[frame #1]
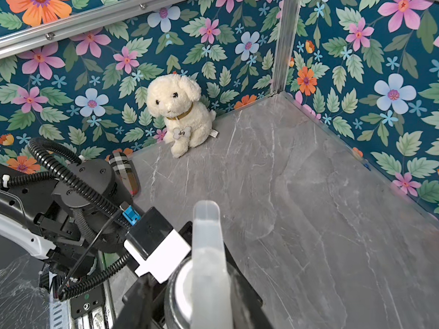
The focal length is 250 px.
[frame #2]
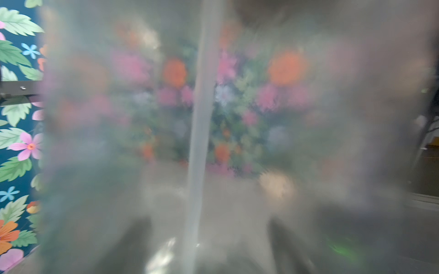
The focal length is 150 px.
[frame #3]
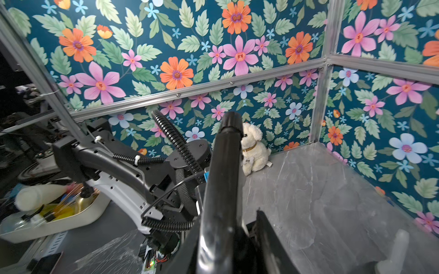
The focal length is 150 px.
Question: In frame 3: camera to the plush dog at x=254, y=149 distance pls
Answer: 682 mm.

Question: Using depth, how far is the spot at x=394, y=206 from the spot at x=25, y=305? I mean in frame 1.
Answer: 880 mm.

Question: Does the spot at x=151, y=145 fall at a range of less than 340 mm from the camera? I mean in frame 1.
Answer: Nope.

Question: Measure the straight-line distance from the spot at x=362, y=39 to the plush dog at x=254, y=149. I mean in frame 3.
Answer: 524 mm.

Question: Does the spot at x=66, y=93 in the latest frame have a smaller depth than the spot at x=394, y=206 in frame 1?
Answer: Yep.

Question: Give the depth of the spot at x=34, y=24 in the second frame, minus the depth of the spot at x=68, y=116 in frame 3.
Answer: -106 mm.

